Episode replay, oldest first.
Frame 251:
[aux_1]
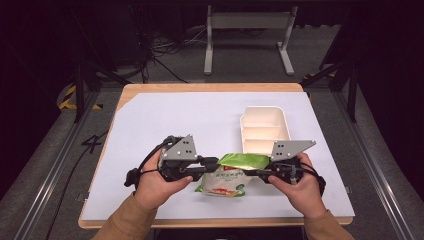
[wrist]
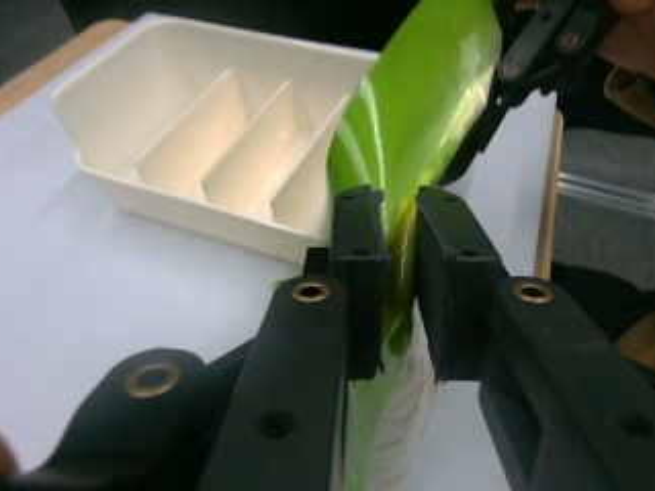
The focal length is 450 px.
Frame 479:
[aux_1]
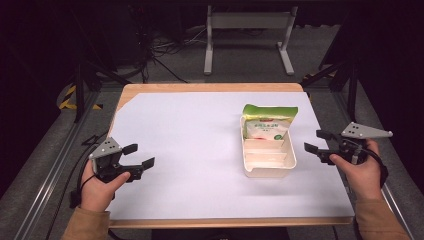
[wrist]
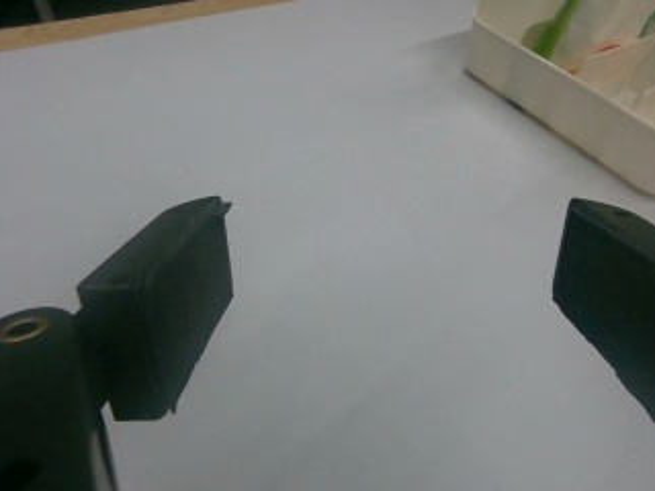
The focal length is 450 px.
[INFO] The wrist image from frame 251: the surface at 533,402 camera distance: 6.0 centimetres
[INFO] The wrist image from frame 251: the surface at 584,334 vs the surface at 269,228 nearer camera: the surface at 584,334
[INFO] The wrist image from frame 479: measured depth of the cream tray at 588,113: 31.7 centimetres
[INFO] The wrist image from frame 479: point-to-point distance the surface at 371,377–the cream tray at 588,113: 26.2 centimetres
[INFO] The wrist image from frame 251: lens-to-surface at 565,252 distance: 110.3 centimetres
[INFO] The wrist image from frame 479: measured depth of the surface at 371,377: 21.0 centimetres
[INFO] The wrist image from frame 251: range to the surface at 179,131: 34.0 centimetres
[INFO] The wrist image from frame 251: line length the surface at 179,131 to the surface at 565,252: 106.1 centimetres
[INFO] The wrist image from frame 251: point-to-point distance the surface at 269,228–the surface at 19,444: 18.3 centimetres
